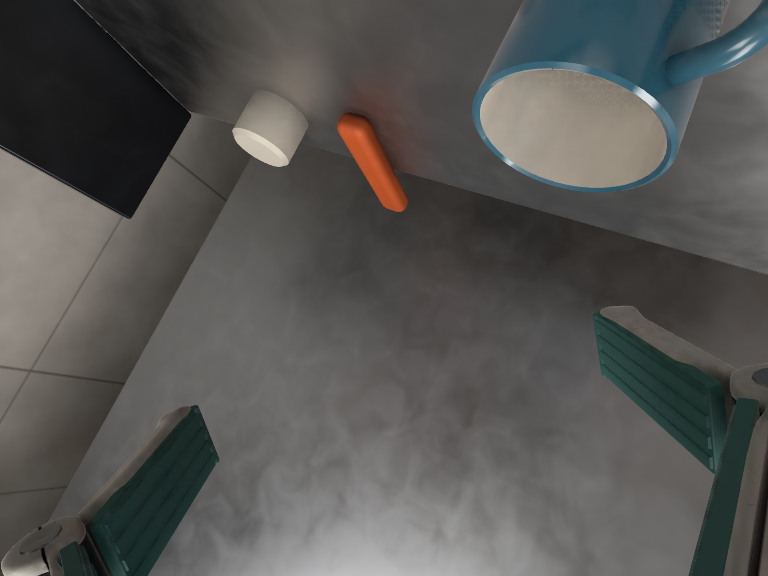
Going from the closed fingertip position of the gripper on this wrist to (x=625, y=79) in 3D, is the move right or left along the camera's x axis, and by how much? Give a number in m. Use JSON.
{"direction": "right", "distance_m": 0.082}

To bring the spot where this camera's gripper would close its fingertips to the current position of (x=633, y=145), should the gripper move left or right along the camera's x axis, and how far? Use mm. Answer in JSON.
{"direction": "right", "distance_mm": 119}

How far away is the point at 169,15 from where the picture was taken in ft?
1.467

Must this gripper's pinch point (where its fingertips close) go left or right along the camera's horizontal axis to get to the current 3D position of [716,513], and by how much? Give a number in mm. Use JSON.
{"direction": "right", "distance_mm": 48}

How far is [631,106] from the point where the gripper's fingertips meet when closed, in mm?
195

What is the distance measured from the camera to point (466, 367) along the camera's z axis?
2.334ft

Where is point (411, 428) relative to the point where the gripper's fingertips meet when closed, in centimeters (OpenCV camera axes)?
(3.7, 17.9, 53.8)

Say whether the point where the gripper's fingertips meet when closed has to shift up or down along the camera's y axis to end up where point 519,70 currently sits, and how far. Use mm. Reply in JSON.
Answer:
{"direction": "up", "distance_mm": 122}

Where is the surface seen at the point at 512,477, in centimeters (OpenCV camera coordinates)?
(18.0, 26.6, 64.8)

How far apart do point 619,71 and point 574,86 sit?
0.101 meters

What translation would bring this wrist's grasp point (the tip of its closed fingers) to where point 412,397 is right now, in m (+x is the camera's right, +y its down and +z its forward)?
(0.040, 0.134, 0.552)

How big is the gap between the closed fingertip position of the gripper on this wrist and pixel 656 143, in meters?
0.166

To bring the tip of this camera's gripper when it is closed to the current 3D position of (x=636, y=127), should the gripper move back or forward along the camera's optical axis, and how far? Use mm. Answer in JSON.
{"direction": "forward", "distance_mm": 65}

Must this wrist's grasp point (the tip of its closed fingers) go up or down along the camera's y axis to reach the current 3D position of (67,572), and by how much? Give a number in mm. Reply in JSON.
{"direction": "down", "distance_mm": 25}

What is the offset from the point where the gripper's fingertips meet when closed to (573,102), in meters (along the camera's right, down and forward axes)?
(0.100, -0.139, 0.087)

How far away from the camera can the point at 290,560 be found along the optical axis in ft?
2.291

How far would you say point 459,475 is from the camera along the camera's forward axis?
0.668 metres

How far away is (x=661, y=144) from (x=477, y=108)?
0.276ft

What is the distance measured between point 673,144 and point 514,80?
0.299 ft

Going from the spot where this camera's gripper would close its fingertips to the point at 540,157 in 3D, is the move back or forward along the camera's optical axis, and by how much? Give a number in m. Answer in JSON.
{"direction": "forward", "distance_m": 0.083}
